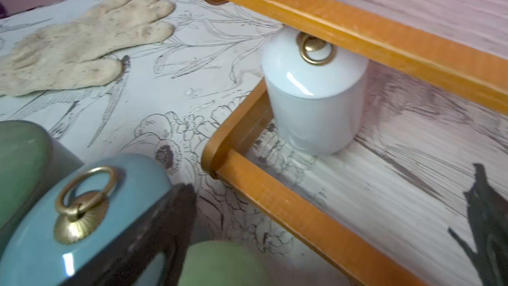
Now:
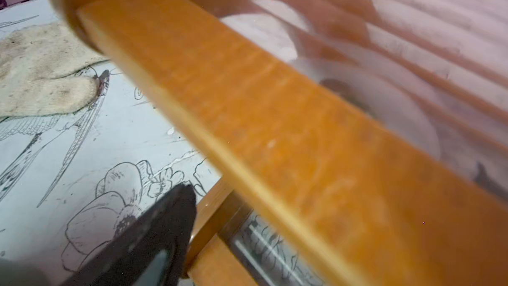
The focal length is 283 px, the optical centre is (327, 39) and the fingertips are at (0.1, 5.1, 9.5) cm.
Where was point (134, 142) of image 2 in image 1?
[159, 101]
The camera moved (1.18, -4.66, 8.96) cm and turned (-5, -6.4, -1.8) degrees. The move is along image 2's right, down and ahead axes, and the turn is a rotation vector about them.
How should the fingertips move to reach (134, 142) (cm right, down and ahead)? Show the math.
Match in image 1: (159, 101)
Lens distortion: small
With the camera's turn undone = (159, 101) rotated by (5, 6.4, 1.8) degrees = (200, 68)
Parallax in y = 68 − 142 = -74 px
Pixels from centre = 68 − 39 = 29 px
Depth = (focal length × move down − pixels from centre × move ahead) ÷ parallax = (283 × (-4.66) − 29 × 8.96) ÷ (-74) = (-1318.78 − 259.84) ÷ (-74) = -1578.62 ÷ (-74) = 21.3 cm
Right of the camera ≈ -14.5 cm
Down from the camera ≈ 7.3 cm
Offset = (right, down, depth) − fingertips = (-14.5, 7.3, 21.3) − (0.1, 5.1, 9.5) = (-14.6, 2.2, 11.8) cm
Would the fingertips close on that exact spot? no
